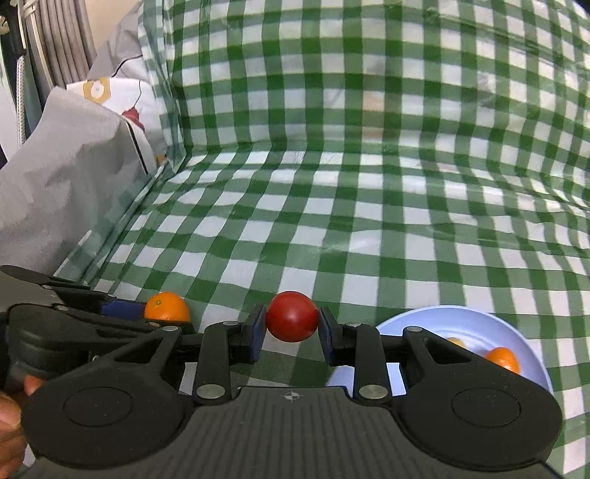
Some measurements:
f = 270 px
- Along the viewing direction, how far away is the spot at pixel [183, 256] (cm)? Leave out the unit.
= 30.0
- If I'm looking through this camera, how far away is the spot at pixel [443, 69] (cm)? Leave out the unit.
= 30.3
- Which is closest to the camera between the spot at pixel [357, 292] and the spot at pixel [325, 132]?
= spot at pixel [357, 292]
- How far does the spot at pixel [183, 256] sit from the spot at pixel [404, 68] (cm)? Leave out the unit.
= 40.1
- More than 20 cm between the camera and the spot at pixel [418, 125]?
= Yes
